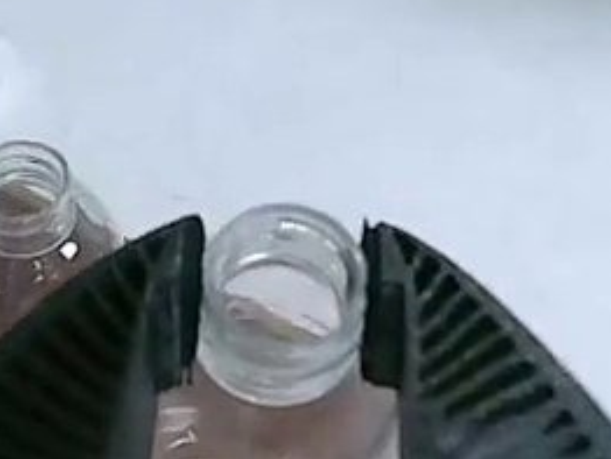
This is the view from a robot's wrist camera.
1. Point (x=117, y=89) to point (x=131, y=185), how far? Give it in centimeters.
4.2 centimeters
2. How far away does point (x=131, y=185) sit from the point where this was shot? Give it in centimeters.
34.8 centimeters
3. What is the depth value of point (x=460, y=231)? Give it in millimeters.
361 millimeters
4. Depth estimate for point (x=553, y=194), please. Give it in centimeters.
37.9 centimeters
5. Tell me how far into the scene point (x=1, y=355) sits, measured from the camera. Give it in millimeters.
110 millimeters
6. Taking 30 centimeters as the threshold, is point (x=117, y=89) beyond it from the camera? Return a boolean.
True
